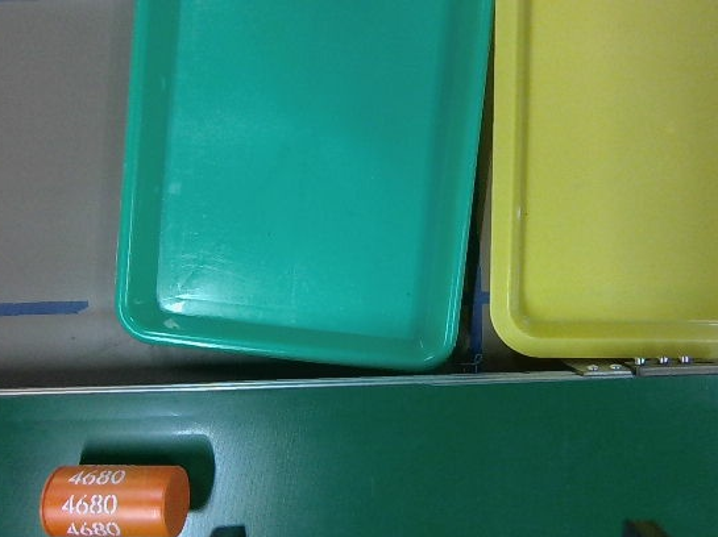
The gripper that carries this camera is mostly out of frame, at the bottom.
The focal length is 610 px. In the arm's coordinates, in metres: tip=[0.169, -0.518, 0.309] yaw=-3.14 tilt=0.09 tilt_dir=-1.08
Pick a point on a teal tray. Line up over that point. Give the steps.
Teal tray: at (304, 132)
Spot straight below the gripper: (420, 392)
Gap right in the image ≈ -0.083 m
Gap up in the image ≈ 0.188 m
Image right, in the arm's axes = (cos(yaw), sin(yaw)) = (cos(-3.14), sin(-3.14)) = (-1.000, -0.002)
Image up, in the arm's axes = (-sin(yaw), cos(yaw)) = (0.002, -1.000)
Move = gap right * image right + gap up * image up = -0.083 * (-1.000, -0.002) + 0.188 * (0.002, -1.000) = (0.083, -0.188) m
New position = tip + move = (0.169, -0.518) + (0.083, -0.188) = (0.252, -0.706) m
Length of the move = sqrt(0.083^2 + (-0.188)^2) = 0.206 m
Lined up already (within 0.02 m)? 0.206 >= 0.02, so no
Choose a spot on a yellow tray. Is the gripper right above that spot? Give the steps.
Yellow tray: at (647, 229)
Spot straight below the gripper: (420, 392)
Gap right in the image ≈ 0.169 m
Gap up in the image ≈ 0.110 m
Image right, in the arm's axes = (cos(yaw), sin(yaw)) = (cos(-3.14), sin(-3.14)) = (-1.000, -0.002)
Image up, in the arm's axes = (-sin(yaw), cos(yaw)) = (0.002, -1.000)
Move = gap right * image right + gap up * image up = 0.169 * (-1.000, -0.002) + 0.110 * (0.002, -1.000) = (-0.169, -0.110) m
New position = tip + move = (0.169, -0.518) + (-0.169, -0.110) = (0.000, -0.628) m
Length of the move = sqrt((-0.169)^2 + (-0.110)^2) = 0.202 m
Lined up (within 0.02 m)? 0.202 >= 0.02, so no
